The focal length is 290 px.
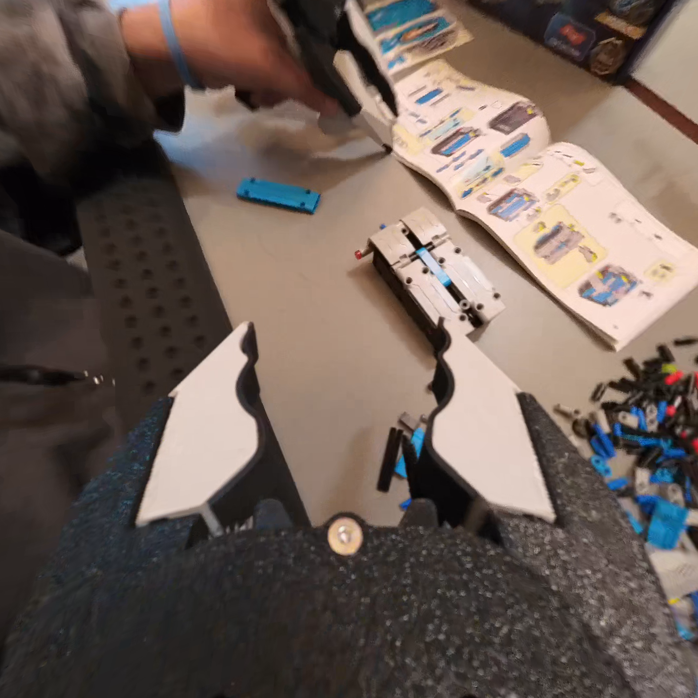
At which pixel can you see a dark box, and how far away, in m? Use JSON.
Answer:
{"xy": [589, 34], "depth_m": 0.309}

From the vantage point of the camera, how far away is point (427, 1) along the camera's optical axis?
0.39m

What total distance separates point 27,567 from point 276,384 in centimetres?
19.0

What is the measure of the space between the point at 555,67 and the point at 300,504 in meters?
0.53

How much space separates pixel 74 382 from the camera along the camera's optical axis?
0.832 feet

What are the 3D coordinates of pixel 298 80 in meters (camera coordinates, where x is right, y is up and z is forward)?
(-0.044, 0.234, 0.255)

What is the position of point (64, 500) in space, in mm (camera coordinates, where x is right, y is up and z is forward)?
(-206, -109, 212)

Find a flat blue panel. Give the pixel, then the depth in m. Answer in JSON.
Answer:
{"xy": [279, 195], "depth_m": 0.305}

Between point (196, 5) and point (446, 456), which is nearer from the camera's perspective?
point (446, 456)

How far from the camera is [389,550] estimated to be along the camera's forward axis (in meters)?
0.05

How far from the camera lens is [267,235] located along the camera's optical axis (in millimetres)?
302

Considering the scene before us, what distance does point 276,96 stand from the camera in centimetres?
28.0

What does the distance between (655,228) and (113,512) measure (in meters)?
0.41

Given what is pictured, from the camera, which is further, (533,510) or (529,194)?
(529,194)

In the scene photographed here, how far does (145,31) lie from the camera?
0.776ft

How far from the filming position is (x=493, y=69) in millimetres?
343

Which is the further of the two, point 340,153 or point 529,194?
point 340,153

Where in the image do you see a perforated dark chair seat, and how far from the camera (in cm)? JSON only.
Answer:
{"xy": [147, 283], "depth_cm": 26.6}

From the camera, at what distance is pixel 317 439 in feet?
0.78

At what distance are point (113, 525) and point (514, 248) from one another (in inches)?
12.16
